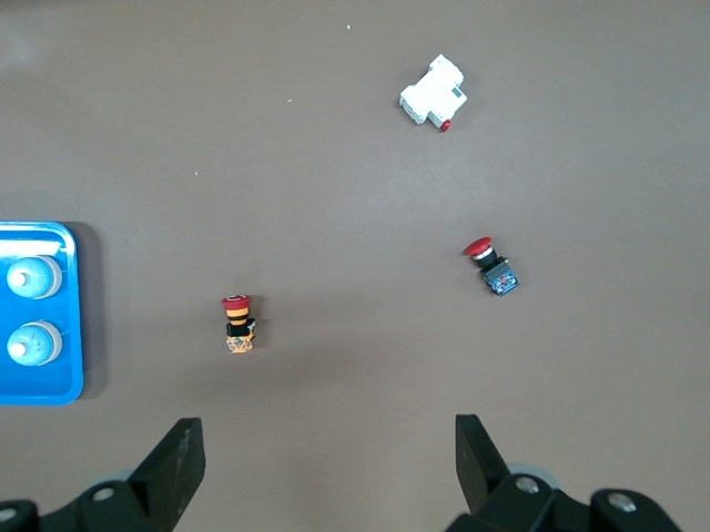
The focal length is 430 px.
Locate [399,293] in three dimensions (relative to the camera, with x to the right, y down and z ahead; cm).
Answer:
(6.0, 3.6, 61.4)

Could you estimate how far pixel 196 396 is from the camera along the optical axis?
63.9 centimetres

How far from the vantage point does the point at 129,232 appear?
0.619 meters

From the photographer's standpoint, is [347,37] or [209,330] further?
[209,330]

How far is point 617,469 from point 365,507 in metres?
0.378

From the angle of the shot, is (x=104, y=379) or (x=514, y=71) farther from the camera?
(x=104, y=379)

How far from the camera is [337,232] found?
1.998ft

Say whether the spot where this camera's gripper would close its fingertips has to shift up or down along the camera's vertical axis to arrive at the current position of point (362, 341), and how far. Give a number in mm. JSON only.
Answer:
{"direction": "down", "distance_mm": 48}

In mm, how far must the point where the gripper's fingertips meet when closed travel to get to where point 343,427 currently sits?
504

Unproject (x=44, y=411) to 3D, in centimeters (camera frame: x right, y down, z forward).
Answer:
(-47.8, 22.0, 65.0)

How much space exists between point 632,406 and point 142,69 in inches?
33.50

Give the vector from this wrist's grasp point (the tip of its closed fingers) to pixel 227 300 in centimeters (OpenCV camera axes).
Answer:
(-16.9, -1.4, 43.0)

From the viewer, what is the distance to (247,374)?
0.633 metres

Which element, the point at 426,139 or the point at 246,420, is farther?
the point at 246,420

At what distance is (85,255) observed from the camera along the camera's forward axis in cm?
62.5

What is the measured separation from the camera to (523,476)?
109mm

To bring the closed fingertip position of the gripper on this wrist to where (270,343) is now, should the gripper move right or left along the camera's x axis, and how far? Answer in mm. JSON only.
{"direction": "left", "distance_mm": 117}

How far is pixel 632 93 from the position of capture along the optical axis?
579mm

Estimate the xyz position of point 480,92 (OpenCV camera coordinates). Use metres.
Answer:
(0.169, -0.241, 0.586)

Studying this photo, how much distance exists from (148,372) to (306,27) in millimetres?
548

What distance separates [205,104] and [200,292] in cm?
26.6

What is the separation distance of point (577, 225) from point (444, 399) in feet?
1.023

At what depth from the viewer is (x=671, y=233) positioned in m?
0.594

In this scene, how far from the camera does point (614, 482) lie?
0.631m

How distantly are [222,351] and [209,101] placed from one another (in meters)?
0.359
